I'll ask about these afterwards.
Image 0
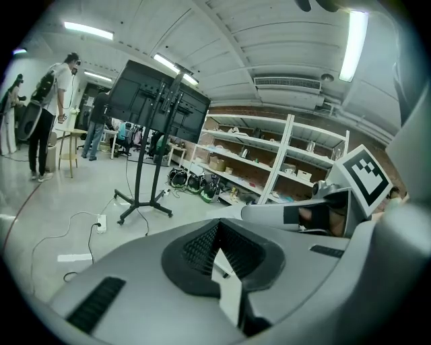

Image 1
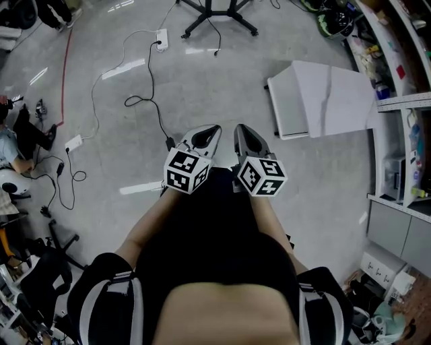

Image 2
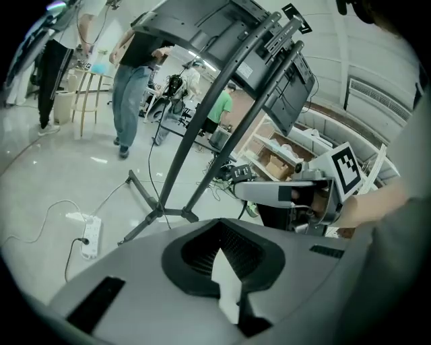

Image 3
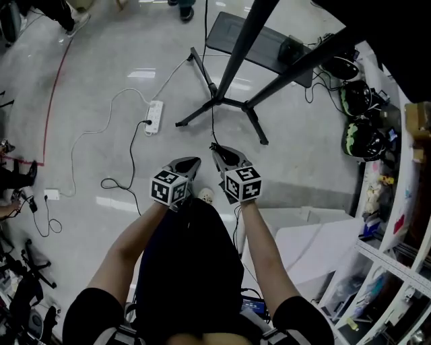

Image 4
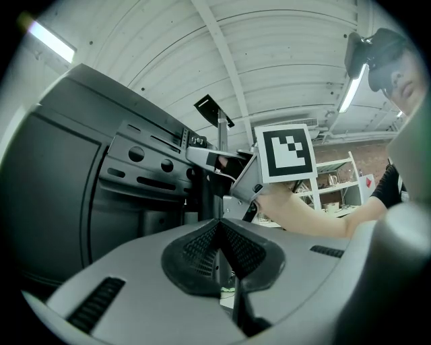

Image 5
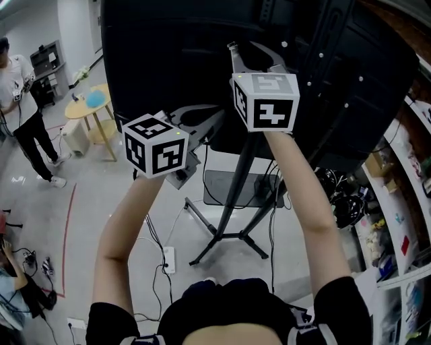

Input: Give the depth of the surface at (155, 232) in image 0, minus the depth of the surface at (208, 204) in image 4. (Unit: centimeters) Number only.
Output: 64
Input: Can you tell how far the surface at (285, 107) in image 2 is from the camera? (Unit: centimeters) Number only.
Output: 54
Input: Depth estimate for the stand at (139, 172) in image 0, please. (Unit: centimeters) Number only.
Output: 93
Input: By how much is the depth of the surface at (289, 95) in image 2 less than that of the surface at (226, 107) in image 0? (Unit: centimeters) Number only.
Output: 244
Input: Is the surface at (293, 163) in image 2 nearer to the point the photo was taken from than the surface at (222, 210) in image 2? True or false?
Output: false
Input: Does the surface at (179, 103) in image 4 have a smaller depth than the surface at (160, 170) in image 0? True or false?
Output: true
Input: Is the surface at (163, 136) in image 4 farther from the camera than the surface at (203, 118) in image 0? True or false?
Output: false
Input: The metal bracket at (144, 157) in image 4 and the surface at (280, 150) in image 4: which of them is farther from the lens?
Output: metal bracket at (144, 157) in image 4
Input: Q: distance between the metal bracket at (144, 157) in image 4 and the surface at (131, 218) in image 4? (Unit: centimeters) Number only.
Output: 14
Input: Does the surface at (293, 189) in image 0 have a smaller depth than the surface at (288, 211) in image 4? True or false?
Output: false
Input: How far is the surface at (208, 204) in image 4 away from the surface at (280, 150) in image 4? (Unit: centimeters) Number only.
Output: 19
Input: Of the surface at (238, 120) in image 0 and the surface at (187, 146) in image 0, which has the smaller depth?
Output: surface at (238, 120) in image 0
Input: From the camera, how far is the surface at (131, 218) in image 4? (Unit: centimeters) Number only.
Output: 17
